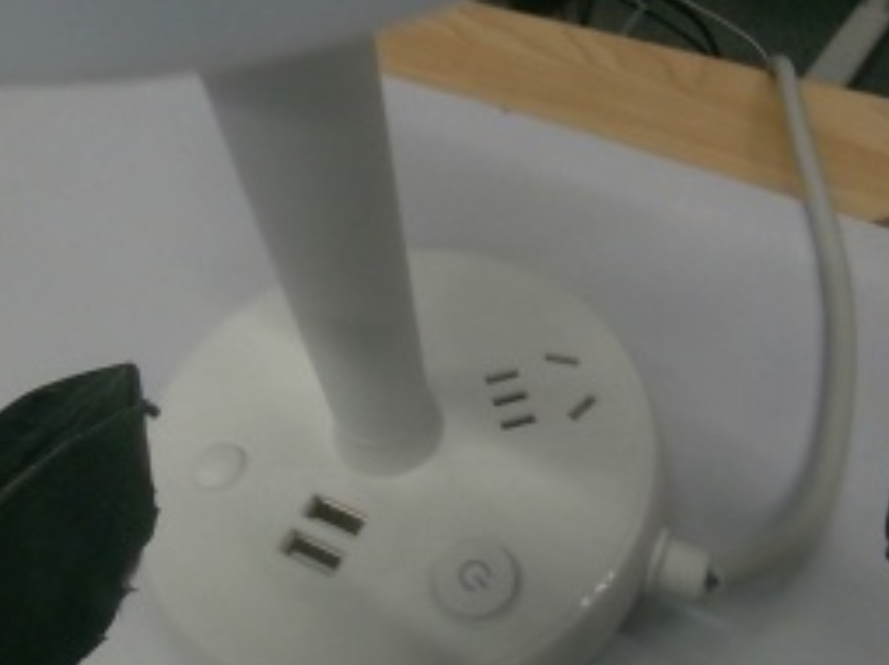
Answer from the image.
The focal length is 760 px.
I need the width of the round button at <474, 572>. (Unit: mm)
About 16 mm.
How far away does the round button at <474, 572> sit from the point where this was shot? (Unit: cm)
Its depth is about 14.6 cm.
